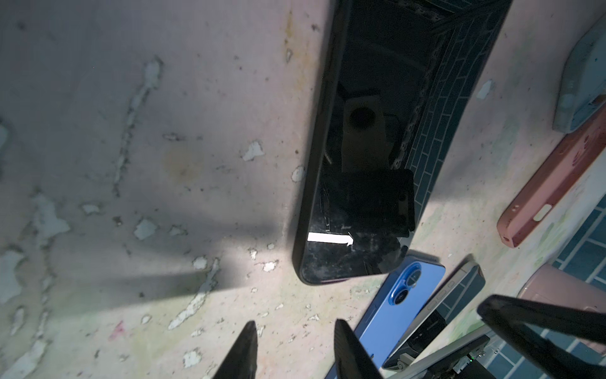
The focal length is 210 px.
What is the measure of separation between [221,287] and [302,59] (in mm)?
98

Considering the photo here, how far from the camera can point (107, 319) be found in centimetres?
8.5

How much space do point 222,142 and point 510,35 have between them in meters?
0.166

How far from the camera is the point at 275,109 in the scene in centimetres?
8.1

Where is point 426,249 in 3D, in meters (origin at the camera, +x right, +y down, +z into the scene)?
(0.111, 0.033, 0.179)

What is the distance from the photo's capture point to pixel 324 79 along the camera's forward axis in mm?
84

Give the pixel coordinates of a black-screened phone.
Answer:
(377, 148)

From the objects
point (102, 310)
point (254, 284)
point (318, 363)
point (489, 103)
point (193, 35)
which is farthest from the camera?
point (318, 363)

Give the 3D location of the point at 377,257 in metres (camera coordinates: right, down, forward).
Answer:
(0.049, 0.028, 0.125)

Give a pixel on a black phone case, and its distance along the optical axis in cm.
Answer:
(319,157), 8.9 cm

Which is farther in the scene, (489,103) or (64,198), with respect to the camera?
(489,103)

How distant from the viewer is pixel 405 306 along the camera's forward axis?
0.618ft

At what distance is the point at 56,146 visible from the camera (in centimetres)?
5.9

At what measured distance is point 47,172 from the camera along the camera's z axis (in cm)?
6.0

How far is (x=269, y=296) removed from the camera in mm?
120

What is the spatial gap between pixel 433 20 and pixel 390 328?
0.208 meters

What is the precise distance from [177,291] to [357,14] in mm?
126

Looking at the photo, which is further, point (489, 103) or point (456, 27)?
point (489, 103)

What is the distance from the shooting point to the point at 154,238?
80mm
